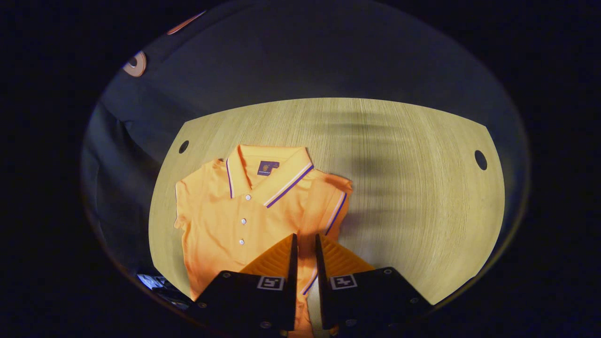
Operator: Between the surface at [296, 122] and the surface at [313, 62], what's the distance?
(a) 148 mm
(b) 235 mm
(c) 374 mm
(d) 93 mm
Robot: a
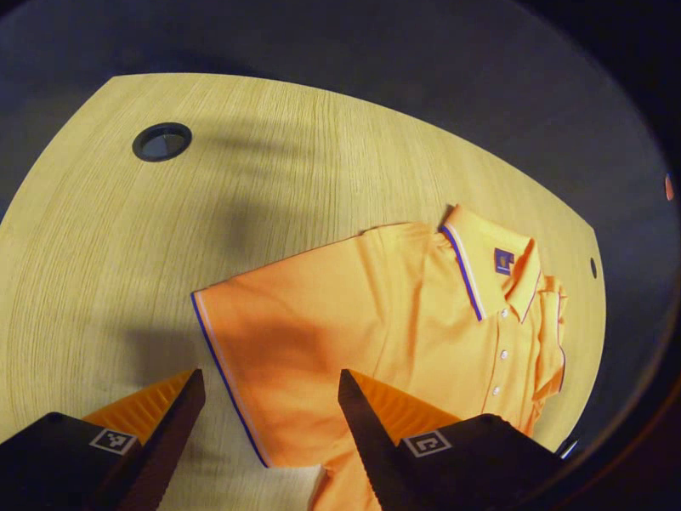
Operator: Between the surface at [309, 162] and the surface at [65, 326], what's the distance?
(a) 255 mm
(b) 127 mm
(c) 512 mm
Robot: a
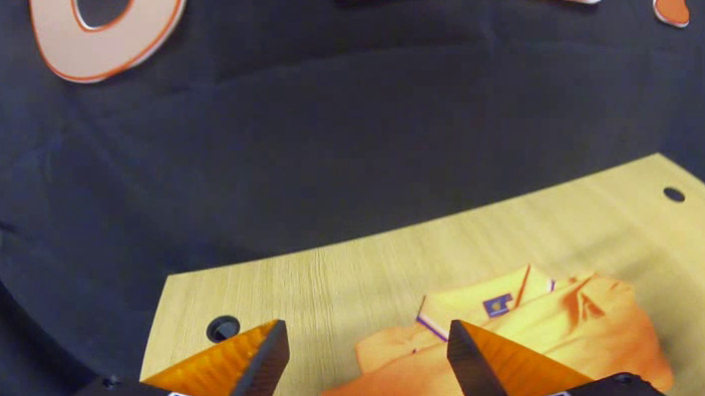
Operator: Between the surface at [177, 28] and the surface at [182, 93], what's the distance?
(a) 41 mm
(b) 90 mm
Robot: b
